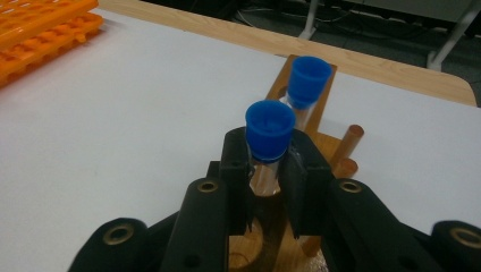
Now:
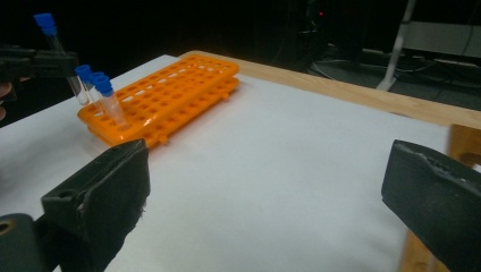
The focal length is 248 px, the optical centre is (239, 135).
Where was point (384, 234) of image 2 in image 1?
hidden
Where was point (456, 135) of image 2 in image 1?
[288, 65]
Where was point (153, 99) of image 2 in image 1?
out of view
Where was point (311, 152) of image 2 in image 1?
[174, 100]
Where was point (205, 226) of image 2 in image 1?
[15, 202]
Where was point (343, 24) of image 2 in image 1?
out of view
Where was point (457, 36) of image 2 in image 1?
out of view
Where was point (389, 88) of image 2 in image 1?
[309, 39]
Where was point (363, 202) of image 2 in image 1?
[217, 151]
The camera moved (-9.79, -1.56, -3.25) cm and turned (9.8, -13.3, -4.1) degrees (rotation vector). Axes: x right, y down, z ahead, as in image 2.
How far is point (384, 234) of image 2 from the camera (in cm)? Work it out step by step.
Same point in image 1: hidden, so can't triangulate
Depth by eye ≈ 22.5 cm
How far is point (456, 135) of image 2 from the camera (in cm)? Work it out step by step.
Same point in image 1: (288, 65)
Lens distortion: small
With the camera's turn undone = (288, 65) rotated by (-9.8, 13.3, 4.1) degrees = (353, 112)
Shift in x = 353 - 456 = -103 px
Pixels from centre = 353 - 239 = 114 px
Depth = (focal length · move right - pixels from centre · move ahead) / shift = (248 · (-9.79) - 114 · (-3.25)) / (-103) = (-2427.92 - (-370.5)) / (-103) = -2057.42 / (-103) = 20.0 cm
